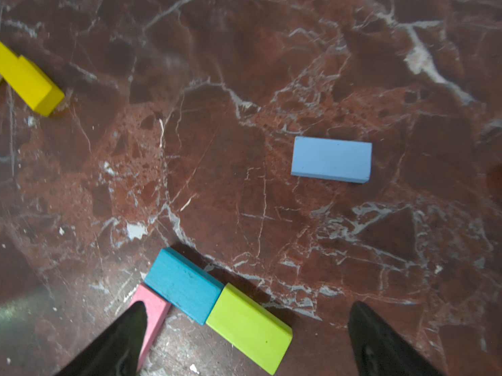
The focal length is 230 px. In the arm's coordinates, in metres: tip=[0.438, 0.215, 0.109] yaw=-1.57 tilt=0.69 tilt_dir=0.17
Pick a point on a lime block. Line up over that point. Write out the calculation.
Lime block: pixel (248, 326)
Going straight down, the gripper lands at: (264, 272)
Error right in the image ≈ -0.012 m
Error up in the image ≈ -0.034 m
Image right, in the arm's axes = (cos(yaw), sin(yaw)) = (cos(-1.57), sin(-1.57)) = (0.001, -1.000)
Image up, in the arm's axes = (-sin(yaw), cos(yaw)) = (1.000, 0.001)
Move = error right · image right + error up · image up = -0.012 · (0.001, -1.000) + (-0.034) · (1.000, 0.001) = (-0.034, 0.012) m
Goal = tip + move = (0.438, 0.215) + (-0.034, 0.012) = (0.404, 0.227) m
Distance to move = √((-0.034)² + 0.012²) = 0.036 m
Lined up before moving (within 0.02 m)? 0.036 ≥ 0.02, so no
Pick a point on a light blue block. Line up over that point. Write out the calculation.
Light blue block: pixel (332, 159)
Going straight down, the gripper lands at: (264, 272)
Error right in the image ≈ 0.056 m
Error up in the image ≈ 0.085 m
Image right, in the arm's axes = (cos(yaw), sin(yaw)) = (cos(-1.57), sin(-1.57)) = (0.001, -1.000)
Image up, in the arm's axes = (-sin(yaw), cos(yaw)) = (1.000, 0.001)
Move = error right · image right + error up · image up = 0.056 · (0.001, -1.000) + 0.085 · (1.000, 0.001) = (0.085, -0.056) m
Goal = tip + move = (0.438, 0.215) + (0.085, -0.056) = (0.523, 0.159) m
Distance to move = √(0.085² + (-0.056)²) = 0.102 m
Lined up before moving (within 0.02 m)? 0.102 ≥ 0.02, so no
